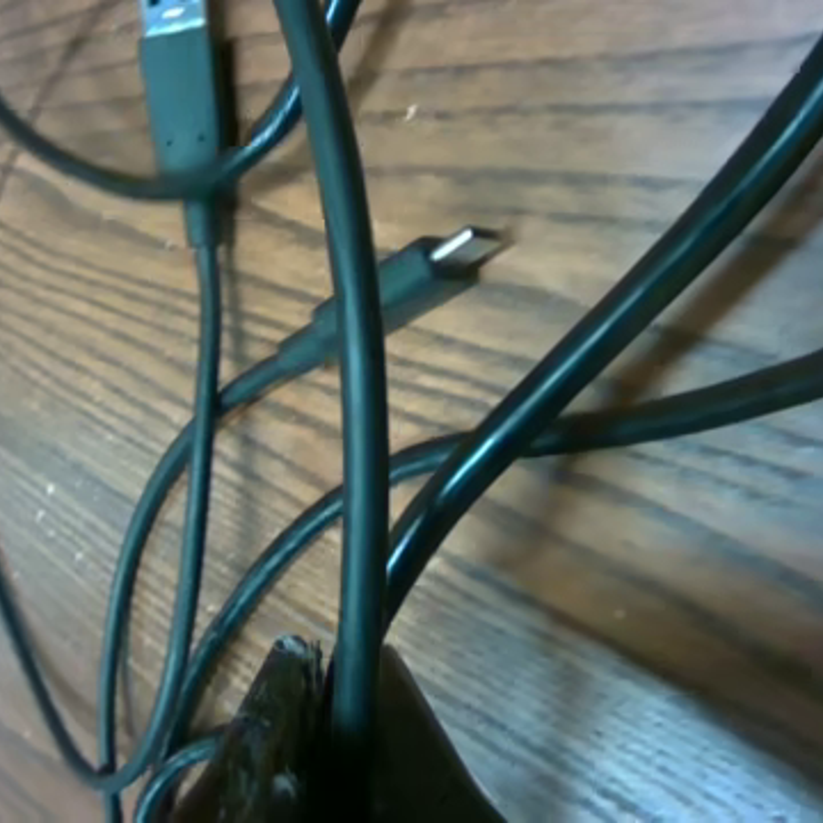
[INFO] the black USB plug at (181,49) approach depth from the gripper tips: 7.1 centimeters
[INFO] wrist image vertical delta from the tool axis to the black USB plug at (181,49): up by 7.5 centimeters
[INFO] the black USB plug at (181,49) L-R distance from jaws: left by 3.1 centimeters
